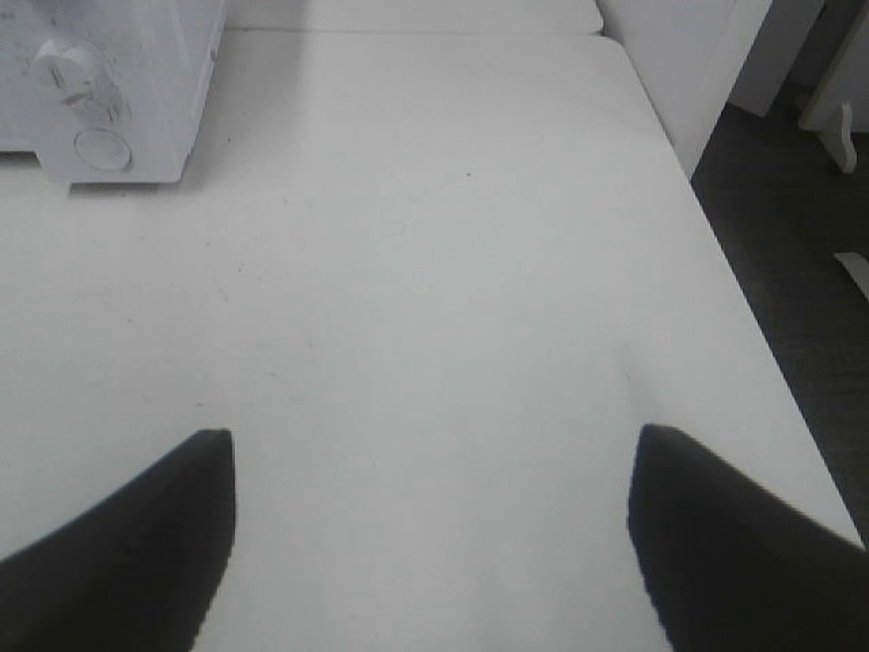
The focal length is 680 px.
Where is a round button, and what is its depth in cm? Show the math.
Pixel: (98, 146)
Endpoints: (76, 150), (129, 150)
Span in the image = 129 - 76 = 53 px
Real span ≈ 3.5 cm
Distance from the camera = focal length × real span / span in the image = 680 × 3.5 / 53 = 44.9 cm
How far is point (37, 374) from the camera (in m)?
0.411
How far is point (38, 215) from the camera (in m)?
0.496
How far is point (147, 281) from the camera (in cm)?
46.1
